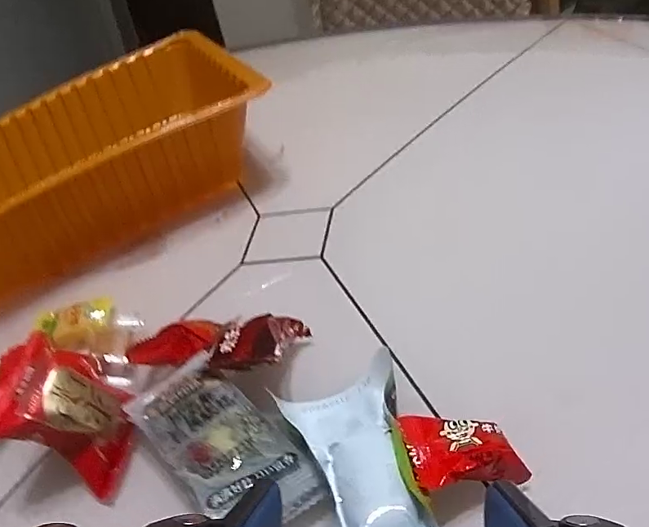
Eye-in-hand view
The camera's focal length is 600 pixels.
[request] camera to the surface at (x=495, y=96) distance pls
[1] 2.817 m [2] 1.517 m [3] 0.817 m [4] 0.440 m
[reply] 4
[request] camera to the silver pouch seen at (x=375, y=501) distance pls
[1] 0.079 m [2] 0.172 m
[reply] 2
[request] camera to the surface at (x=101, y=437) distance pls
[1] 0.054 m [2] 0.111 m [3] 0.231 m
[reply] 3
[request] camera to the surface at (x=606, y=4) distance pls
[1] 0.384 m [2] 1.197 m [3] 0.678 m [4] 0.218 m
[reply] 2
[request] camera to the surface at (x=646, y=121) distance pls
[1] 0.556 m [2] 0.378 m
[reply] 2
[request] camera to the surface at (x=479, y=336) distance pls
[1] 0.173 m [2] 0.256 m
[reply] 2
